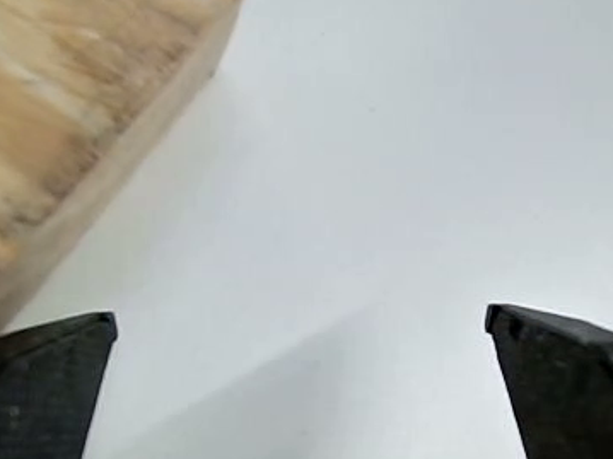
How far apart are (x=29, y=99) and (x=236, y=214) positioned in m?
0.06

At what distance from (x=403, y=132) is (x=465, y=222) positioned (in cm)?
3.8

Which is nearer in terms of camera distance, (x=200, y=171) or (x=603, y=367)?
(x=603, y=367)

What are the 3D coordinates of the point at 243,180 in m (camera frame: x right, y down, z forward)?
(-0.017, -0.013, 0.144)

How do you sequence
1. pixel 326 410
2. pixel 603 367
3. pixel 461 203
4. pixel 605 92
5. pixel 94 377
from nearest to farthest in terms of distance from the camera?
pixel 603 367
pixel 94 377
pixel 326 410
pixel 461 203
pixel 605 92

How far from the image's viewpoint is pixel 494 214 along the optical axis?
0.18 meters

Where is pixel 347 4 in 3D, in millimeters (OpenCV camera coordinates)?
(15, -84, 200)

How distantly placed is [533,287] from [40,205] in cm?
15.6

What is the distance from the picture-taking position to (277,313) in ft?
0.43

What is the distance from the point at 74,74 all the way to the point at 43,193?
2.4cm

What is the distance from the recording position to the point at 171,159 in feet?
0.45

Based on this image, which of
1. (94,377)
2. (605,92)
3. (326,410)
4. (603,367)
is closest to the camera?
(603,367)

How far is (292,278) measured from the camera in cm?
13.6

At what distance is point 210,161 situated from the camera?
0.467 feet

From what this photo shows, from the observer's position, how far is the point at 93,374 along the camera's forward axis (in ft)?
0.29

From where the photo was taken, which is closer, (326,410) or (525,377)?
(525,377)

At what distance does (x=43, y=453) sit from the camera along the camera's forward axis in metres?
0.07

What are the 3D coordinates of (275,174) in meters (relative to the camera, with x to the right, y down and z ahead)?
(-0.009, -0.016, 0.151)

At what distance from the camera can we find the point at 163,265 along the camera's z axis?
123 millimetres

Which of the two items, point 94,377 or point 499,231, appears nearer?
point 94,377

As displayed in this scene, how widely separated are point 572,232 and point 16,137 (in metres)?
0.19

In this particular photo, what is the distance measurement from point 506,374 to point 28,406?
78 millimetres

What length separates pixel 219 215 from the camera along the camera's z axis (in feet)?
0.45
